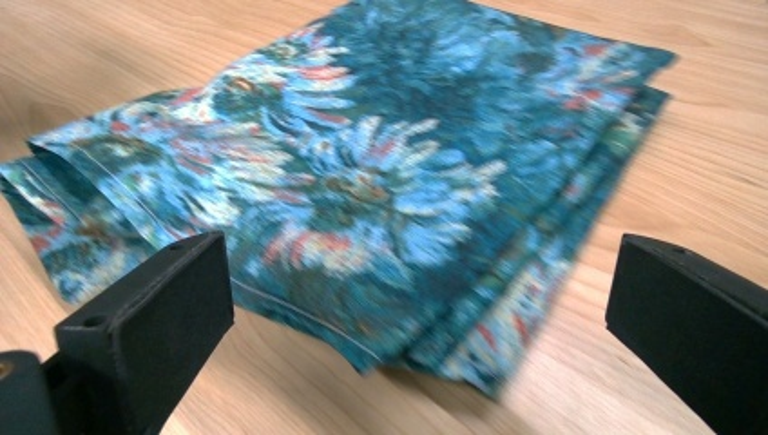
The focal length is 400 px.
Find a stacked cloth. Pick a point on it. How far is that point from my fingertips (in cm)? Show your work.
Where the fingertips would meet: at (414, 240), depth: about 11.2 cm
Stacked cloth: at (381, 182), depth: about 16.9 cm
Forward = object depth - fingertip depth = 16.9 - 11.2 = 5.7 cm
Right of the fingertips: about -1.0 cm
Down from the fingertips: about -2.2 cm
Distance = sqrt(forward^2 + right^2 + down^2) = sqrt(5.7^2 + (-1.0)^2 + (-2.2)^2) = 6.2 cm
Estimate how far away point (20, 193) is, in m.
0.165
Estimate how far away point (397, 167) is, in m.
0.175
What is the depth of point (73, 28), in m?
0.306
